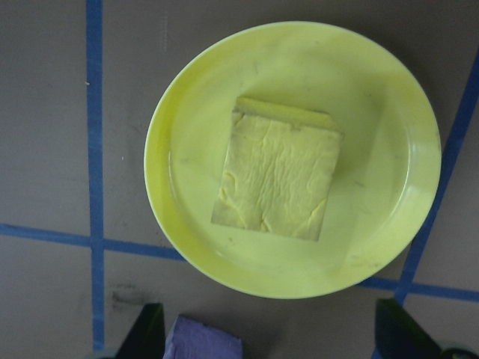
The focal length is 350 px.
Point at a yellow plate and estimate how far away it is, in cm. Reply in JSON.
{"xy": [307, 65], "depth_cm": 21.0}
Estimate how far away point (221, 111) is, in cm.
22.4
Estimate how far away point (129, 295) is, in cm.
28.1
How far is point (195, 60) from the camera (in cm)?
19.9
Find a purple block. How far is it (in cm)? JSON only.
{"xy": [191, 339], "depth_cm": 26.9}
